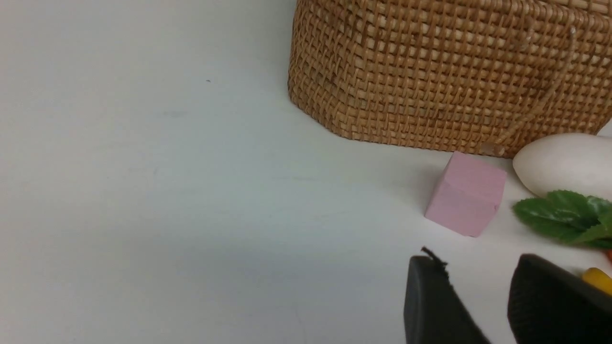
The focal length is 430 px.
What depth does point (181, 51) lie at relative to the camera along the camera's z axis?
35.8cm

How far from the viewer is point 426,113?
0.987ft

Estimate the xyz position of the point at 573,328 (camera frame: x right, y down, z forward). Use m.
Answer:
(0.054, 0.031, 0.089)

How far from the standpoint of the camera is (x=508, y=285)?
4.43 inches

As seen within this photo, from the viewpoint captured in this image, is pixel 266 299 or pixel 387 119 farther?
pixel 387 119

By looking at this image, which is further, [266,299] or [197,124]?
[197,124]

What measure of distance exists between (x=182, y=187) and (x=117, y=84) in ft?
0.38

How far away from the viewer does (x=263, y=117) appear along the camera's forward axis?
31.4 centimetres

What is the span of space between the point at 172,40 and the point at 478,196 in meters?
0.28

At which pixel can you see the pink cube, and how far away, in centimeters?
(466, 193), 24.5 centimeters

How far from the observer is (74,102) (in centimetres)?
29.2

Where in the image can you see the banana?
(597, 279)

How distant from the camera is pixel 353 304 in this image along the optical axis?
0.22 metres

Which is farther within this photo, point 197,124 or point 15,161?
point 197,124

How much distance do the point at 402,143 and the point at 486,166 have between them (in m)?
0.07

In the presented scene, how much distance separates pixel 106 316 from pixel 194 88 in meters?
0.19

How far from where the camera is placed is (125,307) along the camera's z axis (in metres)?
0.20

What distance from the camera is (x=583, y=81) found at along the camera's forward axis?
0.28m

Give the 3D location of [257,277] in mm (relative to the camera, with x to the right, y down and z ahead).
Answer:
(-25, 51, 217)
